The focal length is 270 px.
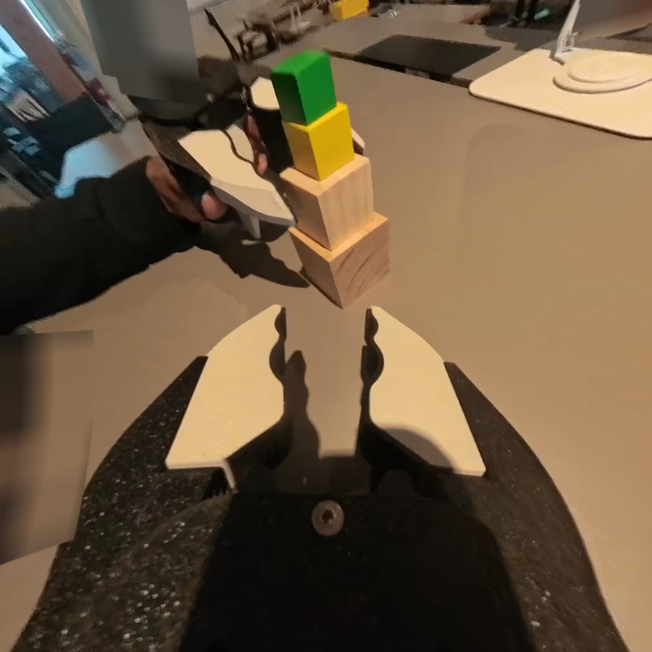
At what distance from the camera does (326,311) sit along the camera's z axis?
21.4 cm

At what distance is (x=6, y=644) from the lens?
0.469 feet

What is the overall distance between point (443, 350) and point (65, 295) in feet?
1.193

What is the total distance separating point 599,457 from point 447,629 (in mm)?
147

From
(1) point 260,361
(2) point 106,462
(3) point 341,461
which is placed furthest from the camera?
(3) point 341,461

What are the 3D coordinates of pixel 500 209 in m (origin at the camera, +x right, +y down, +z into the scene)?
(0.146, -0.098, 0.229)

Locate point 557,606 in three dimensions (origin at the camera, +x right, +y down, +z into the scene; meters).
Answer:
(0.034, 0.041, 0.040)

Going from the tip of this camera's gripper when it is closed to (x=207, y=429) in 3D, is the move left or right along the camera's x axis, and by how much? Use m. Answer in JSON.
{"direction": "left", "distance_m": 0.029}

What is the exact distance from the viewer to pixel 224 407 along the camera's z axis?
73 millimetres

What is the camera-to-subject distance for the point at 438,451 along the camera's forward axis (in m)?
0.064

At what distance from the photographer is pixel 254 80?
0.198 metres

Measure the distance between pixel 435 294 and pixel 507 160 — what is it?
17.5 cm

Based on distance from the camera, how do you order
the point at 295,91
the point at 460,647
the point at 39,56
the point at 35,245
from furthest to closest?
the point at 39,56 → the point at 35,245 → the point at 295,91 → the point at 460,647

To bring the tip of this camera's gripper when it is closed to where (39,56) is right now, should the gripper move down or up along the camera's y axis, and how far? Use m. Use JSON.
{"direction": "up", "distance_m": 1.803}

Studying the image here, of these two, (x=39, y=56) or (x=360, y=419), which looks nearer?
(x=360, y=419)

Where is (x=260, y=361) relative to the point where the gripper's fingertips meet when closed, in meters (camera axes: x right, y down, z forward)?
(-0.021, 0.022, -0.054)

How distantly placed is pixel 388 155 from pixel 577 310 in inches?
9.74

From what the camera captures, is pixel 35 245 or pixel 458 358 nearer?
pixel 458 358

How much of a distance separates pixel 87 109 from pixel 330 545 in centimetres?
298.0

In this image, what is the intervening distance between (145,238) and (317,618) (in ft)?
1.085

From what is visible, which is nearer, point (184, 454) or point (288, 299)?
point (184, 454)

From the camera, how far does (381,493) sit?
5.5 centimetres

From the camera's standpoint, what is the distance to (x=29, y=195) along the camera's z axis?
268.6 centimetres

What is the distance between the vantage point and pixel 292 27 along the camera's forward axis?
2.885 m

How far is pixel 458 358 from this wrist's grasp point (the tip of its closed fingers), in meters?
0.093

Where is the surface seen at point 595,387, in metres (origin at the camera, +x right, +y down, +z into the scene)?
(0.143, 0.033, 0.145)

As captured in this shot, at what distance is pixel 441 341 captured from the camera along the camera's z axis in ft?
0.588
